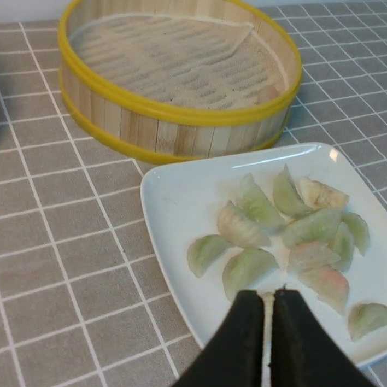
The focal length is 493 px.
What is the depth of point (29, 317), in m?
0.36
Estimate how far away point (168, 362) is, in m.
0.36
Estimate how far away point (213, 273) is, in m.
0.41
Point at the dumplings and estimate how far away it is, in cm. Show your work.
Position in the image: (253, 269)
Edges: (223, 284), (269, 253)
Span in the image = sqrt((269 - 223)^2 + (284 - 253)^2) = 55 px
Physical span ≈ 4.8 cm
Depth = focal length * physical span / span in the image = 493 * 4.8 / 55 = 43.0 cm
